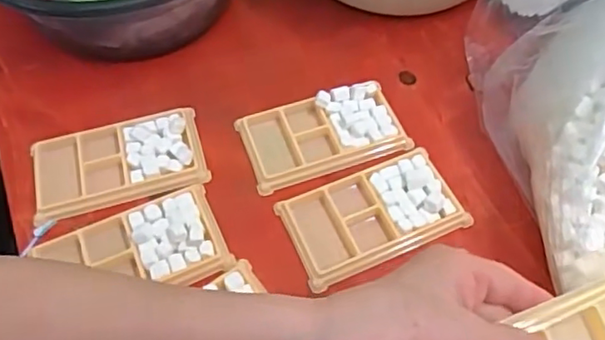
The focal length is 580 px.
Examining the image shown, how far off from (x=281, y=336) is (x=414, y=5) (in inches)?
15.80

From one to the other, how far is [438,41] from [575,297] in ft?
1.04

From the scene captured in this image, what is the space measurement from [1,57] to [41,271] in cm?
35.2

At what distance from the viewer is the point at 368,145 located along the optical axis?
19.28 inches

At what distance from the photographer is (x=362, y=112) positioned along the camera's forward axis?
0.51 meters

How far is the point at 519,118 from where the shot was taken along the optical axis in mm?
455

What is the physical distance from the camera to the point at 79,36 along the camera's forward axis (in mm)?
526

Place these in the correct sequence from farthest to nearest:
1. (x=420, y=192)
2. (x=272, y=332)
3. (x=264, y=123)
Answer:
(x=264, y=123), (x=420, y=192), (x=272, y=332)

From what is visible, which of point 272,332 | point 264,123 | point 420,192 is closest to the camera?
point 272,332

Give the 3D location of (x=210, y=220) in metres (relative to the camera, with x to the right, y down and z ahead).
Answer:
(-0.073, 0.039, 0.465)

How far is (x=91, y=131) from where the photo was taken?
0.51 metres

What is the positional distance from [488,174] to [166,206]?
0.27m

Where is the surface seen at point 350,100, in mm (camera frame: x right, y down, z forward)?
(44, -64, 517)

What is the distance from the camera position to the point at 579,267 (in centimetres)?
38.4

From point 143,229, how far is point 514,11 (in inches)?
15.77

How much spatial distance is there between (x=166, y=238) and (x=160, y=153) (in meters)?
0.08

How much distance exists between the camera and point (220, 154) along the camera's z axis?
0.51 metres

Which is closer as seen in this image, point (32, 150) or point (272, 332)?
point (272, 332)

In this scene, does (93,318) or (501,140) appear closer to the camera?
(93,318)

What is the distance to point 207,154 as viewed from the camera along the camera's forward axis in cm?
51.3

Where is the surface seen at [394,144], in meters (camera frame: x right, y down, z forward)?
(0.079, -0.023, 0.495)

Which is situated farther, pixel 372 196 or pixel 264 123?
pixel 264 123

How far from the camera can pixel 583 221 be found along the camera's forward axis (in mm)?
379
